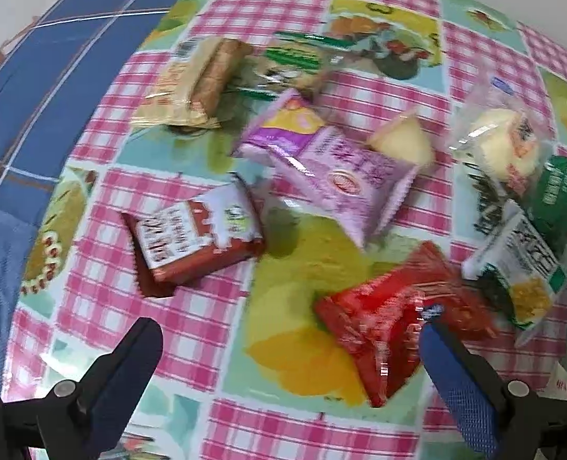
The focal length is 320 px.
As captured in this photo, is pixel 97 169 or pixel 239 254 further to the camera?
pixel 97 169

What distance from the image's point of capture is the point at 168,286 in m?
0.166

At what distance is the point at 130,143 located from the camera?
8.54 inches

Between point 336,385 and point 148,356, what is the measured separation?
11.1 cm

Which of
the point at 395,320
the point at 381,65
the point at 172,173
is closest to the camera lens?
the point at 395,320

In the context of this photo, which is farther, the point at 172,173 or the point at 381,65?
the point at 381,65

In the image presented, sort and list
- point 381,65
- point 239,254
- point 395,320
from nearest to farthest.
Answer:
point 395,320, point 239,254, point 381,65

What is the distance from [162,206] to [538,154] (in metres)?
0.264

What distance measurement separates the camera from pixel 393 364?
14.7cm

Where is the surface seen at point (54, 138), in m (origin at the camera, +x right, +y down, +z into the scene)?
(-0.205, -0.082, 0.224)

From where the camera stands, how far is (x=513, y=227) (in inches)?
6.45

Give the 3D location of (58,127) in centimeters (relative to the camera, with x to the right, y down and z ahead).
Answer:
(-20.6, -9.4, 22.9)

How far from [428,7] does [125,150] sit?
33.9 centimetres

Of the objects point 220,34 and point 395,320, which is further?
point 220,34

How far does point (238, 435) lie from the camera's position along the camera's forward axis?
0.499 feet

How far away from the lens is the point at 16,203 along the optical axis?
204 mm

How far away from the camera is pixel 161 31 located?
0.862 feet

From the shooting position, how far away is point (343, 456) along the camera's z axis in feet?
0.476

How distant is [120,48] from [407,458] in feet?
1.376

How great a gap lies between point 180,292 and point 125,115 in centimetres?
15.5

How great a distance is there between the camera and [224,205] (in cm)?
17.0

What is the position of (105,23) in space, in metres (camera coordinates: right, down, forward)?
(-0.217, -0.251, 0.283)

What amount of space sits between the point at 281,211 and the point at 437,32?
9.81 inches
